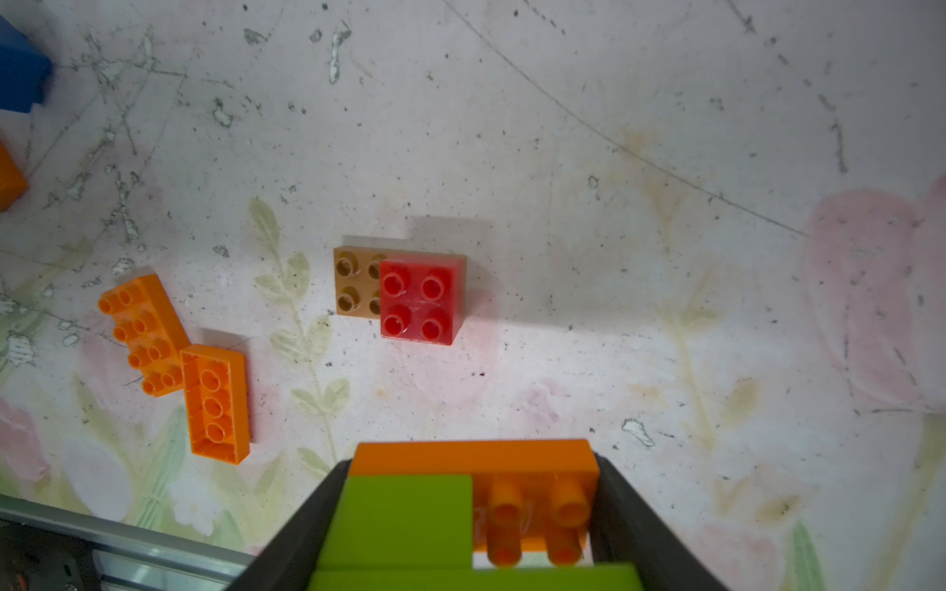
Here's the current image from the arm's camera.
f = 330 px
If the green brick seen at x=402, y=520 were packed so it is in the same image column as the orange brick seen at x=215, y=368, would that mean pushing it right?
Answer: no
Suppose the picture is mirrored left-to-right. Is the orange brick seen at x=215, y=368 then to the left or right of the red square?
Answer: right
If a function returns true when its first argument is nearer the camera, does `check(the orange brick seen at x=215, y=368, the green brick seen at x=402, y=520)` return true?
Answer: no
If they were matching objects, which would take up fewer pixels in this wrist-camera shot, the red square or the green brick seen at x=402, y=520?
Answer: the red square
